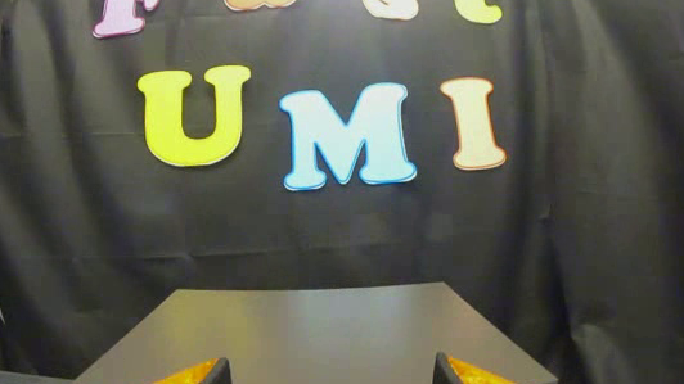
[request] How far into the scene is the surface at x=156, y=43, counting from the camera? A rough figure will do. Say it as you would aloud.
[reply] one thousand twenty-nine millimetres
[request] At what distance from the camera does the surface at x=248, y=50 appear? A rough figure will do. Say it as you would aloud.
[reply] one thousand eighty-three millimetres
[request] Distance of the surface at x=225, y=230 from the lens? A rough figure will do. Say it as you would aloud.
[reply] one thousand sixty-three millimetres
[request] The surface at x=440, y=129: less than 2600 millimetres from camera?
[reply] yes
